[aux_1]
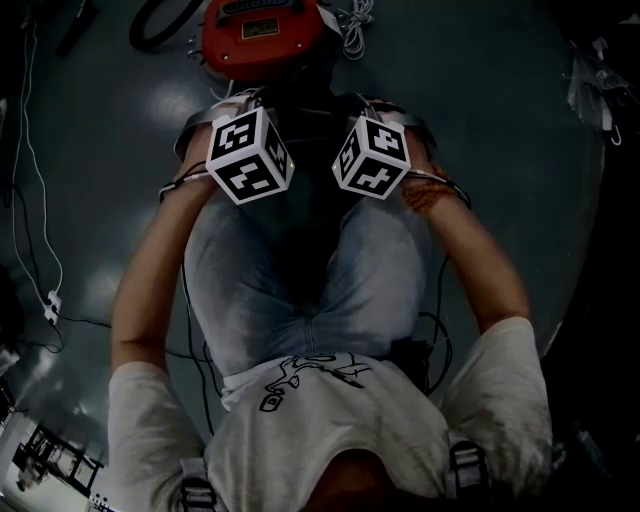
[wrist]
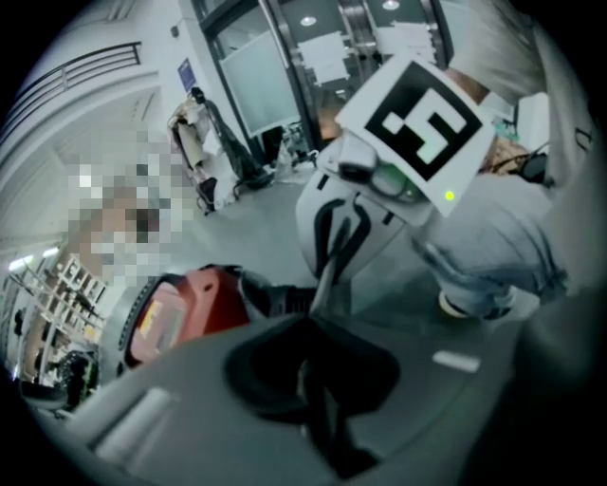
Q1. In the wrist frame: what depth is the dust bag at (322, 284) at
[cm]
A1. approximately 13.5 cm

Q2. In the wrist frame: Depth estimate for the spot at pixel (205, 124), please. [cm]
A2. approximately 125.7 cm

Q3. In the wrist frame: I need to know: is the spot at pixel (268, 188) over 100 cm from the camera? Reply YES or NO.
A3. YES

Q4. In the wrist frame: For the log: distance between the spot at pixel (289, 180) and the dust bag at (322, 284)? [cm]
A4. approximately 151.0 cm

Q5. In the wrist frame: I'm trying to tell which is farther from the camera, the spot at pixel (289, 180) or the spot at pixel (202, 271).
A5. the spot at pixel (289, 180)

